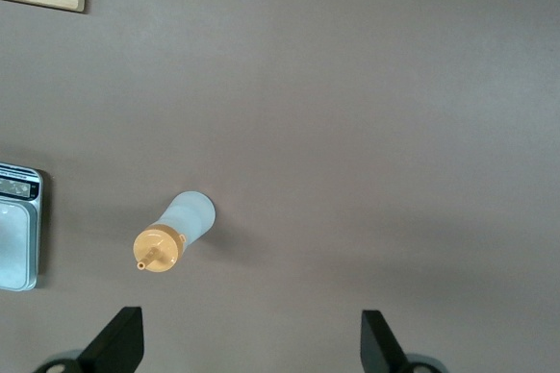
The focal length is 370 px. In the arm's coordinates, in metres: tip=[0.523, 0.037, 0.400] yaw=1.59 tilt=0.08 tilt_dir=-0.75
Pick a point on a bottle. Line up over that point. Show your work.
Bottle: pixel (188, 218)
Where the gripper would land: (285, 175)
Gap right in the image ≈ -0.125 m
Gap up in the image ≈ -0.044 m
Image right, in the arm's axes = (cos(yaw), sin(yaw)) = (cos(1.59), sin(1.59)) = (-0.019, 1.000)
Image up, in the arm's axes = (-sin(yaw), cos(yaw)) = (-1.000, -0.019)
Move = gap right × image right + gap up × image up = -0.125 × (-0.019, 1.000) + (-0.044) × (-1.000, -0.019) = (0.046, -0.124) m
New position = tip + move = (0.523, 0.037) + (0.046, -0.124) = (0.569, -0.087) m
Distance to move = √(0.046² + (-0.124)²) = 0.132 m
Lined up before the move (within 0.02 m)? 0.132 ≥ 0.02, so no
